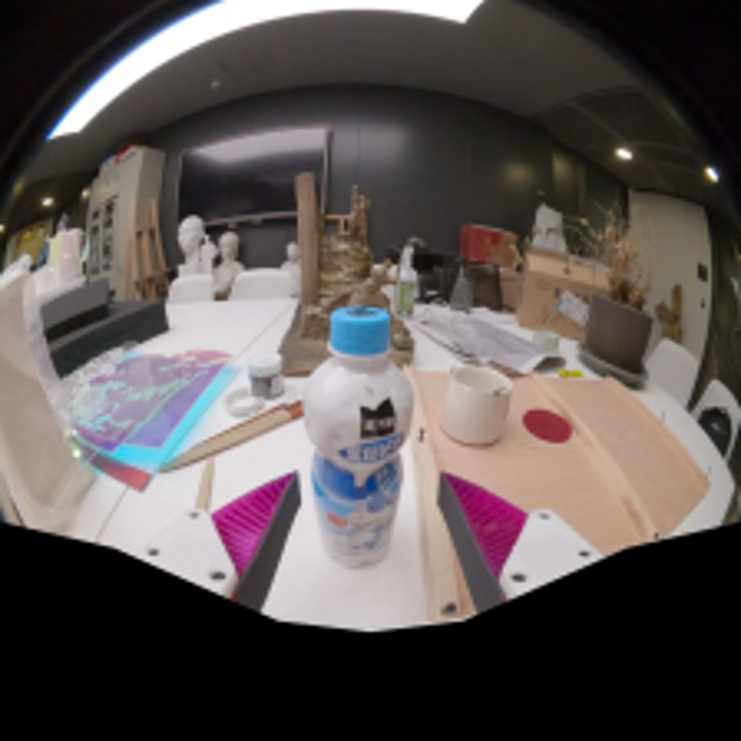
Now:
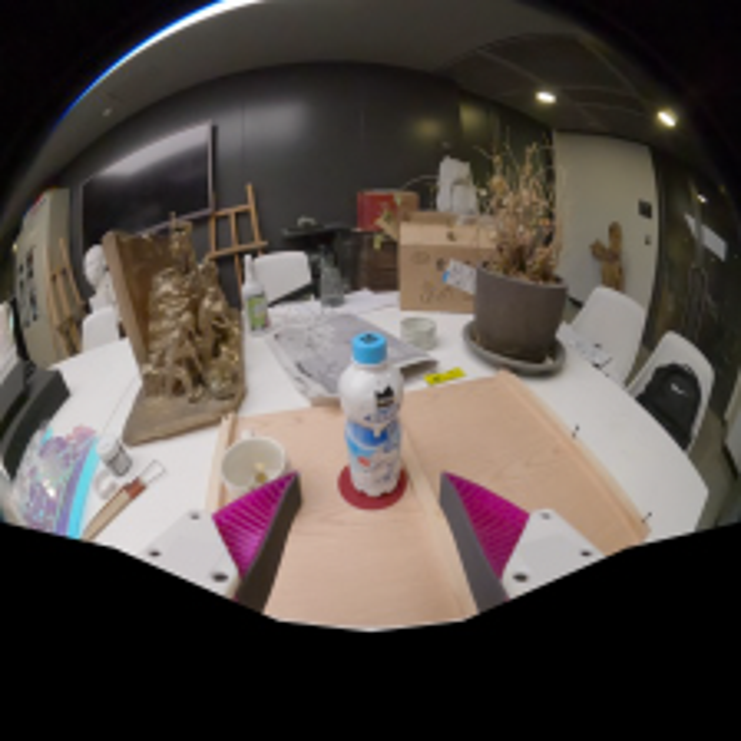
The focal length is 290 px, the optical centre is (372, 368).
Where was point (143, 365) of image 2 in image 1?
[310, 306]
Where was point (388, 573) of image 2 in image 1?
[577, 483]
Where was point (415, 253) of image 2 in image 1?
[539, 279]
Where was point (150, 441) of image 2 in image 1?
[310, 375]
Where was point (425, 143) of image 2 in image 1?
[520, 188]
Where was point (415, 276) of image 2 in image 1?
[536, 299]
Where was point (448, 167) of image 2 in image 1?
[544, 213]
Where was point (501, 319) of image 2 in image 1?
[611, 335]
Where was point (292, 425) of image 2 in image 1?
hidden
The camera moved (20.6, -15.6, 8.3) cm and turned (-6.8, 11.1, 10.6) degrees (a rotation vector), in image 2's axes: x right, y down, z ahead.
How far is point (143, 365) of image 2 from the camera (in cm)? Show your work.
Match in image 1: (310, 306)
Lens distortion: too large to triangulate
Depth by eye ≈ 46.4 cm
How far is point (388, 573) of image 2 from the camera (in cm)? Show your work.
Match in image 1: (577, 483)
Lens distortion: too large to triangulate
Depth by eye ≈ 25.4 cm
